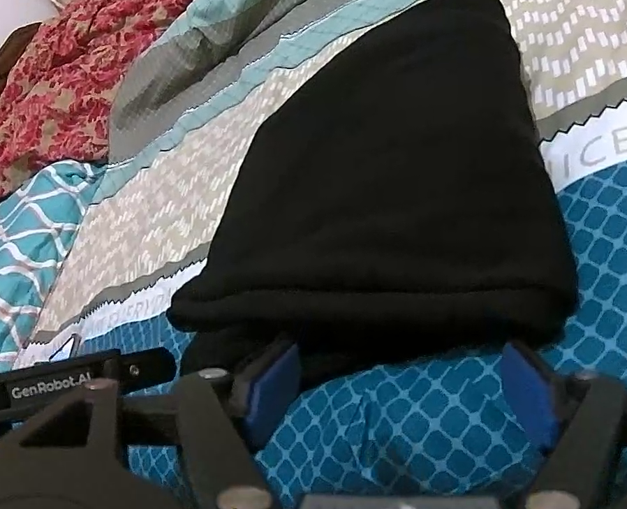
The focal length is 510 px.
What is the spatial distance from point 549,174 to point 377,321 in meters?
0.11

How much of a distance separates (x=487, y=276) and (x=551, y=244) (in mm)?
29

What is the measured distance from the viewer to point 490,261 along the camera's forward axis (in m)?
0.19

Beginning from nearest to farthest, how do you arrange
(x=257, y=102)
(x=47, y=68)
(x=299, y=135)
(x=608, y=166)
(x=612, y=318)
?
(x=612, y=318)
(x=608, y=166)
(x=299, y=135)
(x=257, y=102)
(x=47, y=68)

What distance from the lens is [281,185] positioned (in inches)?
11.77

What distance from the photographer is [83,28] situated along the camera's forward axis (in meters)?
1.05

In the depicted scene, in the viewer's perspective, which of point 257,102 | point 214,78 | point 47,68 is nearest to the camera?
point 257,102

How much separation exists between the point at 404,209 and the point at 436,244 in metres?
0.02

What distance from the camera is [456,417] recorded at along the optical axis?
18.2 cm

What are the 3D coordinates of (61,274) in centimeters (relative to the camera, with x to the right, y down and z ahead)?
(-40.5, 3.5, 76.7)

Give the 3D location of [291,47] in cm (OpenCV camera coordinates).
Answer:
(-3.3, -25.6, 61.7)

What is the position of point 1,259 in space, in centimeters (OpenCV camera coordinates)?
(-54.6, 1.5, 79.5)

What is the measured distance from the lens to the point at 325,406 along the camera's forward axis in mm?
229

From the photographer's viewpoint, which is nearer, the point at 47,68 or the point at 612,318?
the point at 612,318

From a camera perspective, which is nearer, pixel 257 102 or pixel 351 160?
pixel 351 160

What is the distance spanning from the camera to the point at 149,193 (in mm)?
668

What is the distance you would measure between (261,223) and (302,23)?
453 mm

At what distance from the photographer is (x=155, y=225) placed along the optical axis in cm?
53.8

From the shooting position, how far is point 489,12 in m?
0.27

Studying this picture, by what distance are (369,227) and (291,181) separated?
8.5 centimetres

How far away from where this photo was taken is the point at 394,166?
229 mm

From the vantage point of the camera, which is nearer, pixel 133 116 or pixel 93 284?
pixel 93 284

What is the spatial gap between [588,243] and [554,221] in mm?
17
